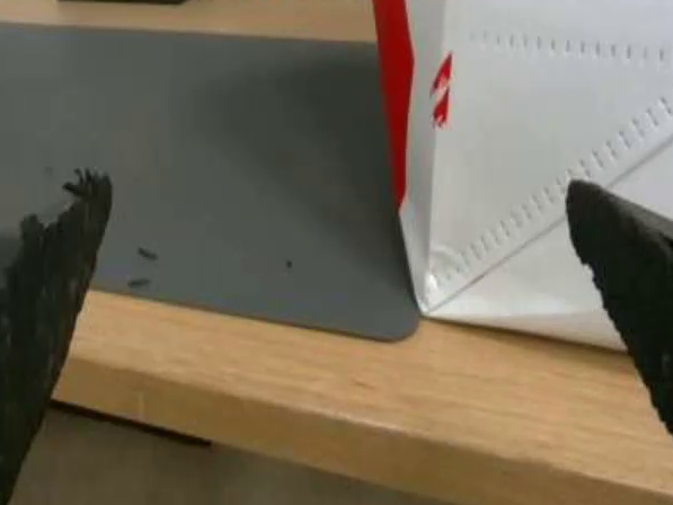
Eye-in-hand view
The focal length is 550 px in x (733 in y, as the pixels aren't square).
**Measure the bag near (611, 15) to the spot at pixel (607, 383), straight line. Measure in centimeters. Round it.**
12 centimeters

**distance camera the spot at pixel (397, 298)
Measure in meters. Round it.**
0.29 meters

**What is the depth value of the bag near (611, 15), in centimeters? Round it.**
21 centimeters

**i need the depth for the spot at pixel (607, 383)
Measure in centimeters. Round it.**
26 centimeters

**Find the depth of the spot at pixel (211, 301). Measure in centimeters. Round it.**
28 centimeters

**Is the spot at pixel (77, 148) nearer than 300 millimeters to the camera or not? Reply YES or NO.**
NO

